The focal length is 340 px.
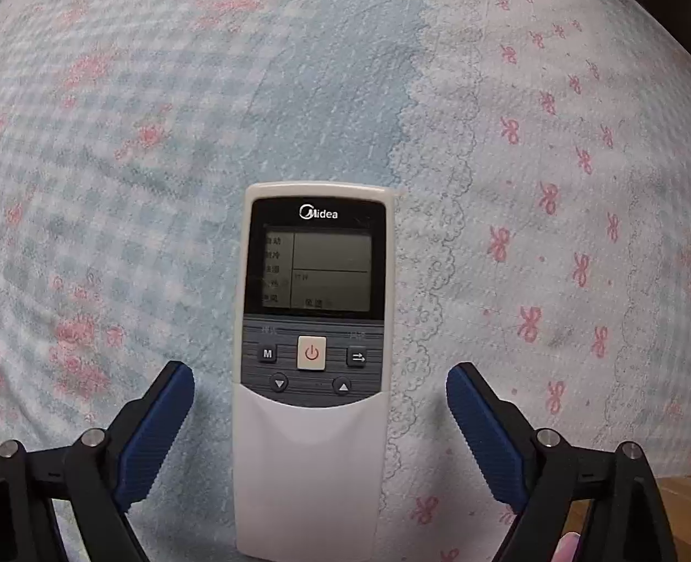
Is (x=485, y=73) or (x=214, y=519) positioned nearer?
(x=214, y=519)

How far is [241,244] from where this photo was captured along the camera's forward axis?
117 millimetres

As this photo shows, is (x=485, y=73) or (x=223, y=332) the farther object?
(x=485, y=73)

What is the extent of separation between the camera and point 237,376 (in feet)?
0.366

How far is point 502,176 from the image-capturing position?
14.0cm

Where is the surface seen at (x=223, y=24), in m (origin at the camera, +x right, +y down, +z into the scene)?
(-0.066, -0.146, 0.142)

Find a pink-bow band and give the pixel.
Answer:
(566, 229)

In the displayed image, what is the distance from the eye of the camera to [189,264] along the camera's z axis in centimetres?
12.9

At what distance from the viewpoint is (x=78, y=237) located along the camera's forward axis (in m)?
0.126

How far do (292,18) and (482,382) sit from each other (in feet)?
0.645

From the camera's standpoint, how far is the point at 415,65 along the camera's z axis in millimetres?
145

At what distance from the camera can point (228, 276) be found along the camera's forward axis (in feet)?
0.425

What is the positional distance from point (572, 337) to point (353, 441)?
11.0 cm

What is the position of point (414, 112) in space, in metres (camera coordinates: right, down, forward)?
(0.033, -0.077, 0.141)

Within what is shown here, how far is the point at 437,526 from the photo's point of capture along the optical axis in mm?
121

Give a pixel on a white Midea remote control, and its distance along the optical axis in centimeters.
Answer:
(312, 367), 11.1 centimeters

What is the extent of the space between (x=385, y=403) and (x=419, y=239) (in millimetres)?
65

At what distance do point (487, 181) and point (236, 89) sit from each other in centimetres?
12.5
